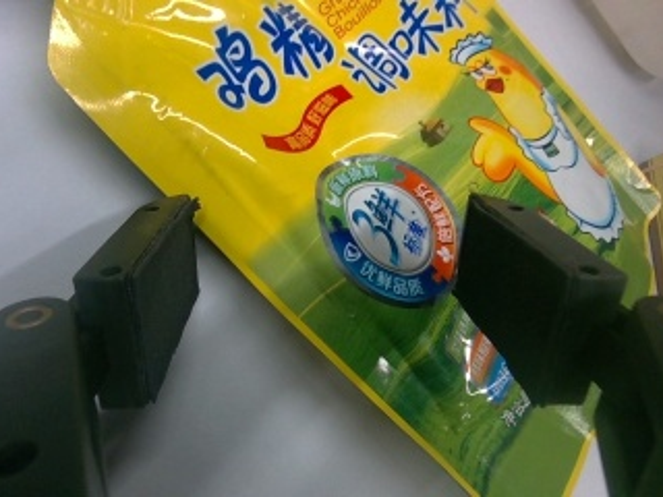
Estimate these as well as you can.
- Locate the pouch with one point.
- (x=349, y=195)
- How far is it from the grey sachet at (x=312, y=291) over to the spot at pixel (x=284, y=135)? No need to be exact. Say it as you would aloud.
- no grey sachet in view
